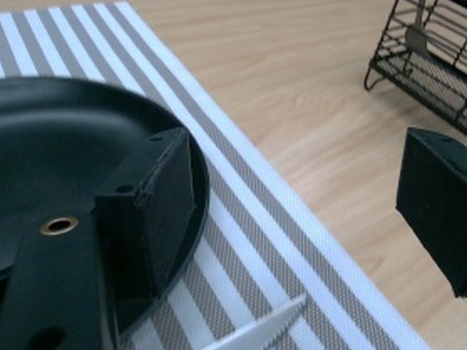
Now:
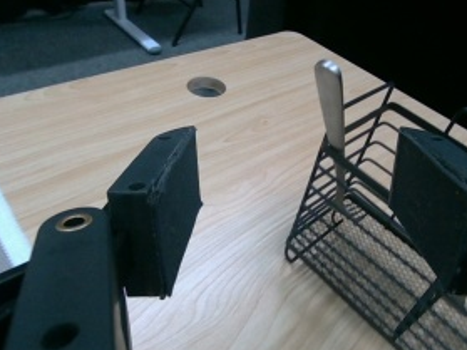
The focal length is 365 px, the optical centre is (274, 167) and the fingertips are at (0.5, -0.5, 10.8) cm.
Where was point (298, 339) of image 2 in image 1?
[375, 129]
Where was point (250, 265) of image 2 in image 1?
[336, 87]
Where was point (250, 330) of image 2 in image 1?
[337, 119]
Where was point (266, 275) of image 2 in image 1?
[349, 94]
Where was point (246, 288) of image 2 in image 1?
[333, 99]
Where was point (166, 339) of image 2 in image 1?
[275, 112]
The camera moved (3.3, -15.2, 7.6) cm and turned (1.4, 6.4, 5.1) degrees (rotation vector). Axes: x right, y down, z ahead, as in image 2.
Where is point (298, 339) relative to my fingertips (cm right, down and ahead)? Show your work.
Match in image 1: (375, 129)
Lens distortion: small
With the camera's turn undone = (375, 129) rotated by (-1.4, -6.4, -5.1) degrees = (329, 132)
Shift in y = 132 - 339 = -207 px
Pixels from centre = 132 - 167 = -35 px
Depth = (focal length * move down - pixels from centre * move ahead) / shift = (365 * (-15.2) - (-35) * 7.6) / (-207) = (-5548 - (-266)) / (-207) = -5282 / (-207) = 25.5 cm
Right of the camera = (x - centre x) * depth / focal length = (298 - 274) * 25.5 / 365 = 1.7 cm
Down from the camera = (y - centre y) * depth / focal length = (339 - 167) * 25.5 / 365 = 12.0 cm
Offset = (right, down, depth) - fingertips = (1.7, 12.0, 25.5) - (0.5, -0.5, 10.8) = (1.2, 12.5, 14.7) cm
Between the fingers? no
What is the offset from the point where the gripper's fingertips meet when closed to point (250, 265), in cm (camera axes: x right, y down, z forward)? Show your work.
Match in image 1: (336, 87)
Lens distortion: small
With the camera's turn undone = (336, 87) rotated by (-1.4, -6.4, -5.1) degrees = (288, 94)
Shift in y = 94 - 265 = -171 px
Pixels from centre = 94 - 167 = -73 px
Depth = (focal length * move down - pixels from centre * move ahead) / shift = (365 * (-15.2) - (-73) * 7.6) / (-171) = (-5548 - (-554.8)) / (-171) = -4993.2 / (-171) = 29.2 cm
Right of the camera = (x - centre x) * depth / focal length = (250 - 274) * 29.2 / 365 = -1.9 cm
Down from the camera = (y - centre y) * depth / focal length = (265 - 167) * 29.2 / 365 = 7.8 cm
Offset = (right, down, depth) - fingertips = (-1.9, 7.8, 29.2) - (0.5, -0.5, 10.8) = (-2.4, 8.3, 18.4) cm
Between the fingers? no
